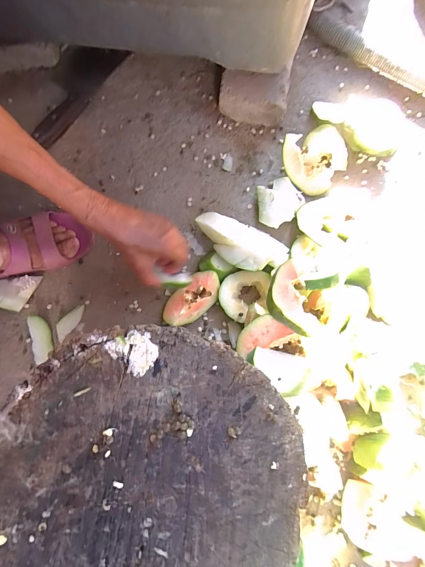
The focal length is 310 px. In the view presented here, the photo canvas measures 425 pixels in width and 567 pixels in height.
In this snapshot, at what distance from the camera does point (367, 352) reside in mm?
413

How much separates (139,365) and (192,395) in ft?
0.15

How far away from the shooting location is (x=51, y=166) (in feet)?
1.00

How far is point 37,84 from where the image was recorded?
1.737ft

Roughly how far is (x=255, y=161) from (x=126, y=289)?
0.29 metres

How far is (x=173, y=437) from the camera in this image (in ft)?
0.74

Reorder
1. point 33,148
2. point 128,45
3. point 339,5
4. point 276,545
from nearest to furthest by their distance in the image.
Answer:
point 276,545 → point 33,148 → point 128,45 → point 339,5

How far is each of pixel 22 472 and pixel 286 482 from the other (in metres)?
0.19

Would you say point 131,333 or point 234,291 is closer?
point 131,333

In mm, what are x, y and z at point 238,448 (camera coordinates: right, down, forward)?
(20, 124, 231)

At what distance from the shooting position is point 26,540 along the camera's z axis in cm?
20.3

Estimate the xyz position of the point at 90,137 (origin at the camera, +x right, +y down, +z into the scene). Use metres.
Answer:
(-0.208, -0.250, 0.524)

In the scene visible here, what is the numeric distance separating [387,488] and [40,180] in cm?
53.4

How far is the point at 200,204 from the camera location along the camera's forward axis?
0.49m

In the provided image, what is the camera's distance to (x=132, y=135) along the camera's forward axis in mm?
517

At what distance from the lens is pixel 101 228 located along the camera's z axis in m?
0.33

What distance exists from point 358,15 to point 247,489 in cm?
80.0

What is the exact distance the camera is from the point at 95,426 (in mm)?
223

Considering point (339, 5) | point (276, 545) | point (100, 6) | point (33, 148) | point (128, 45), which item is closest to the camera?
point (276, 545)

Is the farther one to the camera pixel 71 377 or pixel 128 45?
pixel 128 45

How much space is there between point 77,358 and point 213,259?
250 millimetres

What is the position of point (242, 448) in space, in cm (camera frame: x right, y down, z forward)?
(2.2, 12.5, 23.1)
